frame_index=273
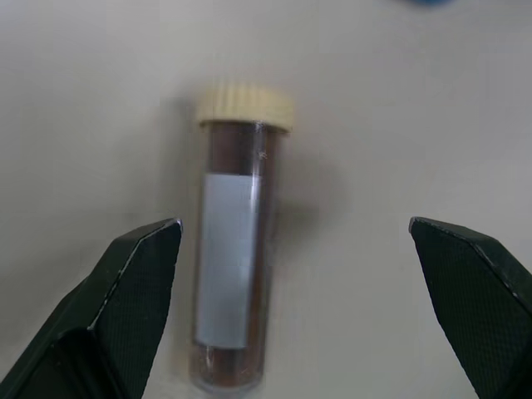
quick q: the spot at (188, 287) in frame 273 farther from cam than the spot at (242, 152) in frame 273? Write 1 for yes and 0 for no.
1
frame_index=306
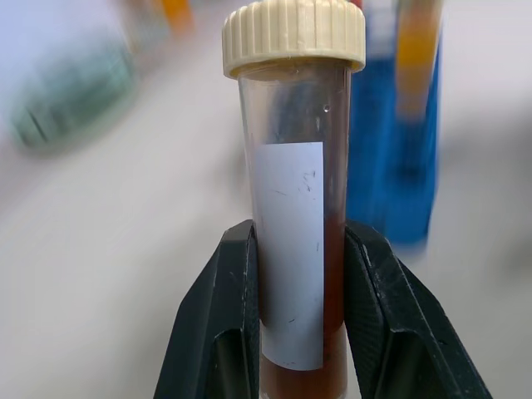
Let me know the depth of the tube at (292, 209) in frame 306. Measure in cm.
The camera is 7.4 cm from the tube at (292, 209) in frame 306.
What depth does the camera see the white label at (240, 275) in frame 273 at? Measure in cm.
I'd say 11.7 cm.
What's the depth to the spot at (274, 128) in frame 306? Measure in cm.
7.2 cm or so.
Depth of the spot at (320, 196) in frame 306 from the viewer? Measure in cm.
7.3 cm from the camera.
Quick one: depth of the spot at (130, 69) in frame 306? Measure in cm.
I'd say 44.6 cm.
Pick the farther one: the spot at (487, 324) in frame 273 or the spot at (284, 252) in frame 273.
The spot at (284, 252) in frame 273, I'd say.
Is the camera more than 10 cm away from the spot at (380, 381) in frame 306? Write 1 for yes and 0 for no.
0
